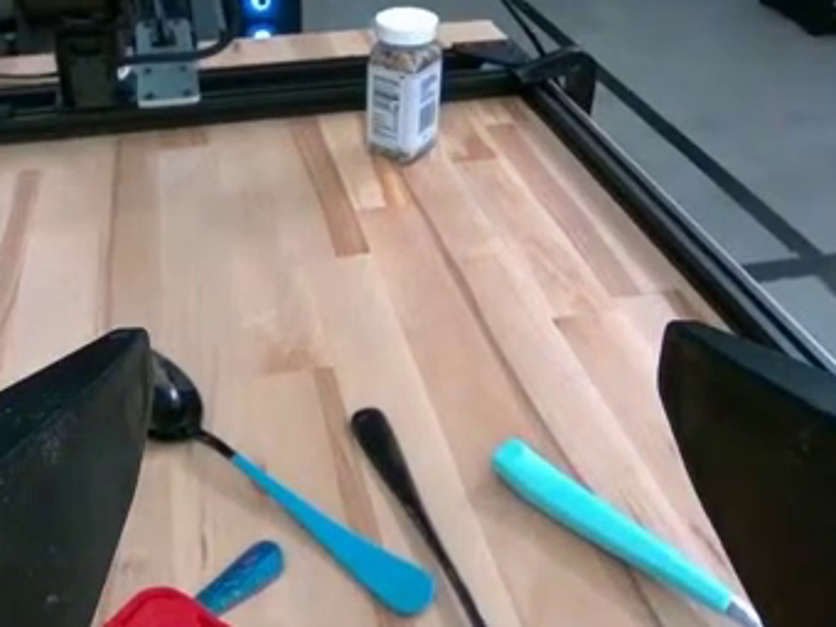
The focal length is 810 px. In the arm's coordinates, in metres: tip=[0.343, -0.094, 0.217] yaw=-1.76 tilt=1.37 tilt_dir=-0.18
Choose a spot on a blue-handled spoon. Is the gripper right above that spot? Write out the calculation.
Blue-handled spoon: at (389, 574)
Spot straight below the gripper: below the picture
Offset right in the picture ≈ -0.002 m
Offset up in the picture ≈ 0.122 m
Picture right, in the arm's axes = (cos(yaw), sin(yaw)) = (cos(-1.76), sin(-1.76)) = (-0.188, -0.982)
Picture up, in the arm's axes = (-sin(yaw), cos(yaw)) = (0.982, -0.188)
Move = offset right · picture right + offset up · picture up = -0.002 · (-0.188, -0.982) + 0.122 · (0.982, -0.188) = (0.120, -0.021) m
New position = tip + move = (0.343, -0.094) + (0.120, -0.021) = (0.463, -0.115) m
Distance to move = √(0.120² + (-0.021)²) = 0.122 m
Lined up (within 0.02 m)? 0.122 ≥ 0.02, so no
